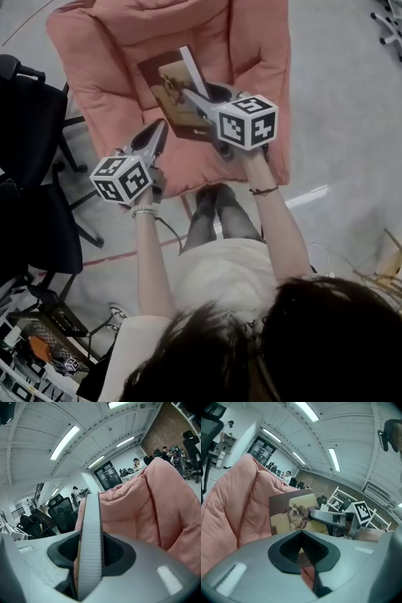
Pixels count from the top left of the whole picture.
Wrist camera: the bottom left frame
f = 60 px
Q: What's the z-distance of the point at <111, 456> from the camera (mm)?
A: 4031 millimeters
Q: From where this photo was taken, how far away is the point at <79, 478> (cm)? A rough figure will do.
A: 336 centimeters
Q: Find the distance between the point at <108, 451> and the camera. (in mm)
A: 3473 millimeters
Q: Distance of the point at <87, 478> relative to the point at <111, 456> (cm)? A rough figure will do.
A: 280 centimeters
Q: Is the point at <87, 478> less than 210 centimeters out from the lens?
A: no
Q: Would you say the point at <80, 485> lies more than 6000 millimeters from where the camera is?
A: no
